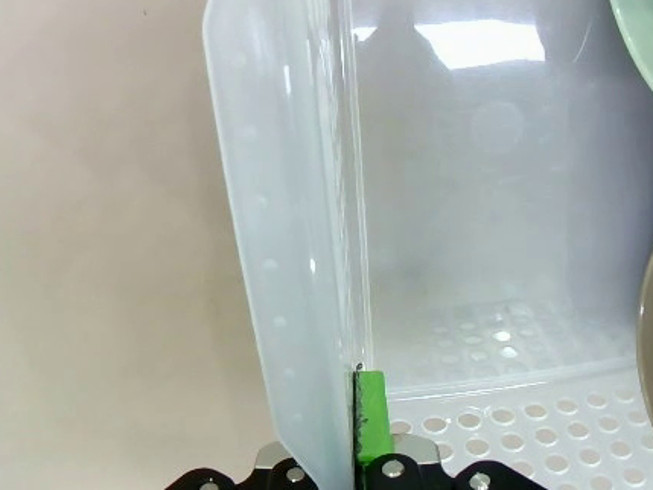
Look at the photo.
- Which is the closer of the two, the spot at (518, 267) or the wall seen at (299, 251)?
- The wall seen at (299, 251)
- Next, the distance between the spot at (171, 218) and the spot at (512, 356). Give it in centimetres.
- 13.2 centimeters
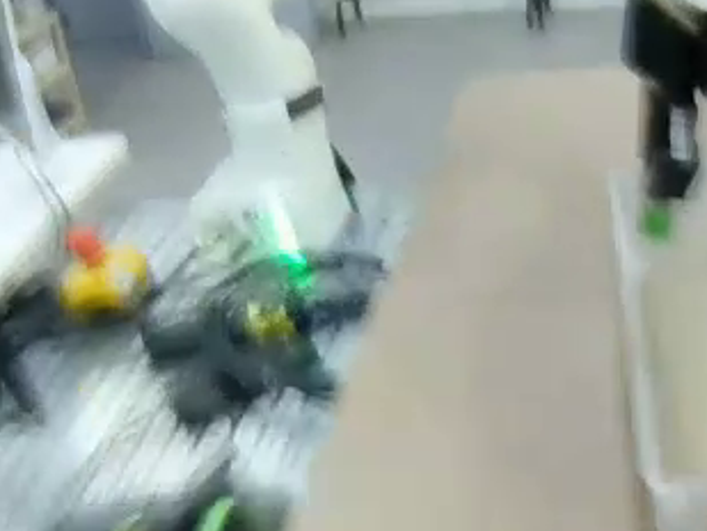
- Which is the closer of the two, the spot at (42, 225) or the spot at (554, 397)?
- The spot at (554, 397)
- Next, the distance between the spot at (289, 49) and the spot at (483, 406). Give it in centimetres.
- 47.8 centimeters
